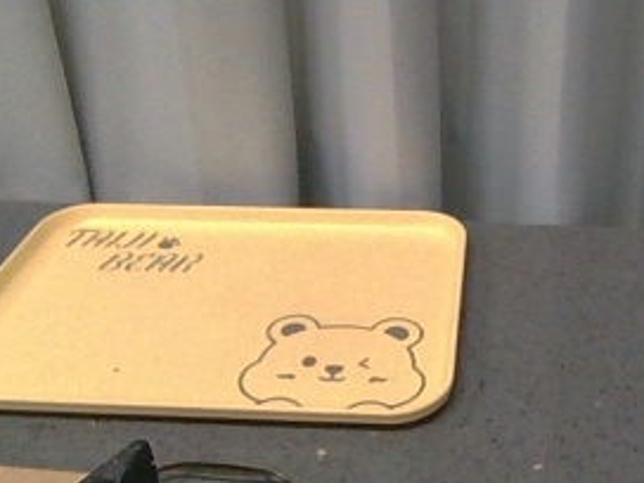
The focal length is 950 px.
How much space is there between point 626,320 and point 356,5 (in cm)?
28.2

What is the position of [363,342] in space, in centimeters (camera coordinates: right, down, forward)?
(2.6, 6.2, 58.2)

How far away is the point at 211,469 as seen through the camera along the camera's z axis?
1.634 ft

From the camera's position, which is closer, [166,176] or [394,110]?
[394,110]

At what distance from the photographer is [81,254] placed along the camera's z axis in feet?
2.32

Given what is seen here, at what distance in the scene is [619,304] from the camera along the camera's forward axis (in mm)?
604

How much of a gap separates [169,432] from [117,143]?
11.52 inches

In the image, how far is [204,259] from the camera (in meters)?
0.69

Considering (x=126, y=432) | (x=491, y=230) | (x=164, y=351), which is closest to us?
(x=126, y=432)

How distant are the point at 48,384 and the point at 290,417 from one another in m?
0.15

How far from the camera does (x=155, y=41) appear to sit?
2.243ft

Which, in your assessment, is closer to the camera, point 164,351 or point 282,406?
point 282,406

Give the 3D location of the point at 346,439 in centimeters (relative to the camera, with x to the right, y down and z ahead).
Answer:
(1.4, 10.7, 50.9)

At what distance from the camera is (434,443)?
499mm

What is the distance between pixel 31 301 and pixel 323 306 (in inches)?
7.72

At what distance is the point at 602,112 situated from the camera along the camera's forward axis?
2.235ft

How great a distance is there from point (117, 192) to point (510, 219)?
1.025ft

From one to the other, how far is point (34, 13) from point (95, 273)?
190mm

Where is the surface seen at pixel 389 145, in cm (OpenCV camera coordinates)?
(5.1, -7.1, 69.7)

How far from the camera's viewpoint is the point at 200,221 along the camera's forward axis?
0.74m

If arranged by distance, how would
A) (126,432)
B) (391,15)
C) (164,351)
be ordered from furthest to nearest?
(391,15), (164,351), (126,432)

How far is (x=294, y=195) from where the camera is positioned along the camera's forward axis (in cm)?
75.0

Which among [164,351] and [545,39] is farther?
[545,39]
